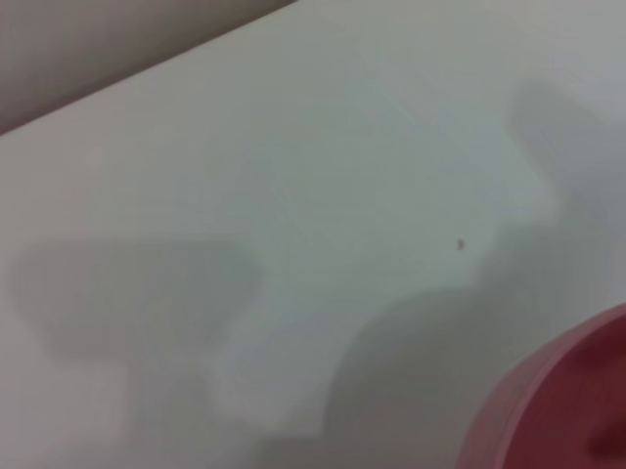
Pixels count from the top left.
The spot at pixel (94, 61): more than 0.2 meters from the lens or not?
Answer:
Yes.
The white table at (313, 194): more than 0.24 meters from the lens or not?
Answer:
Yes.
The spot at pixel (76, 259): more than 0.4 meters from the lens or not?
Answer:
No.
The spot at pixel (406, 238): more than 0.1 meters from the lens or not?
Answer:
Yes.
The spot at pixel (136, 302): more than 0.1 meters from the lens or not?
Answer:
Yes.
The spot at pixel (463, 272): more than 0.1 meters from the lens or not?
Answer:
Yes.
